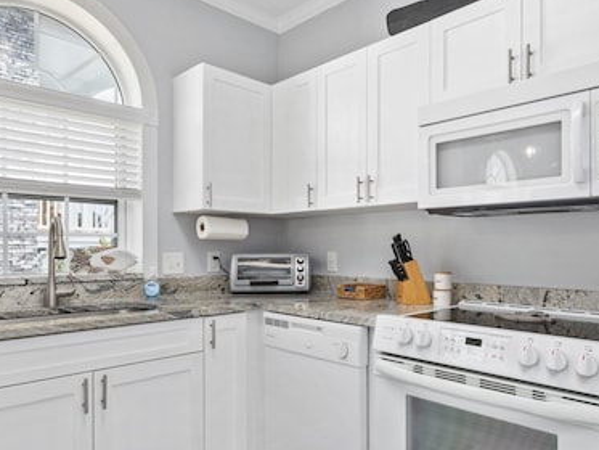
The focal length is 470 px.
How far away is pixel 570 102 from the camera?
4.90 feet

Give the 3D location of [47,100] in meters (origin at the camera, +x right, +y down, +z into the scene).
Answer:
(-1.22, -0.60, 2.39)

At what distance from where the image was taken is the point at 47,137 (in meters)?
2.43

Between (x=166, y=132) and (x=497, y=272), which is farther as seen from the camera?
(x=166, y=132)

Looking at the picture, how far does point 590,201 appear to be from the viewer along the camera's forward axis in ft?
5.17

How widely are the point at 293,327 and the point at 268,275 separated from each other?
691 millimetres

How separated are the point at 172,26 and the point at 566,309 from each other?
2535mm

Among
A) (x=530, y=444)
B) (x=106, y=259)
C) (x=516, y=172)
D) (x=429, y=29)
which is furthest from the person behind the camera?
(x=106, y=259)

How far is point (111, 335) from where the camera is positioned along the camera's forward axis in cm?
185

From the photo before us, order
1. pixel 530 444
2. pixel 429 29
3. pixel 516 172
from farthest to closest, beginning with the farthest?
pixel 429 29, pixel 516 172, pixel 530 444

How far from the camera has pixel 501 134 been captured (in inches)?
66.5

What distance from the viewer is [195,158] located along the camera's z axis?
8.56 feet

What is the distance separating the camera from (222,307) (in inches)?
86.5

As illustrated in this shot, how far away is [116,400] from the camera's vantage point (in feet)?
6.04

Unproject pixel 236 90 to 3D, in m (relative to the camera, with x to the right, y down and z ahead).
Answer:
(-0.35, -0.75, 2.72)

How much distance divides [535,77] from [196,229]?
193 centimetres

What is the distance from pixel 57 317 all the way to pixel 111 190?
858 mm

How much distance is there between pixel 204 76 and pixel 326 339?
1.56 meters

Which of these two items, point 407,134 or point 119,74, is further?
point 119,74

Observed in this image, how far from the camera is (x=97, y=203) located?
8.59 feet

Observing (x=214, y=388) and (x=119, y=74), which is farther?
(x=119, y=74)

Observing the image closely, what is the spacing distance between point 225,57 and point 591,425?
2.75m

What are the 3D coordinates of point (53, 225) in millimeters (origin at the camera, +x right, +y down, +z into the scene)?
(-1098, 11, 2176)
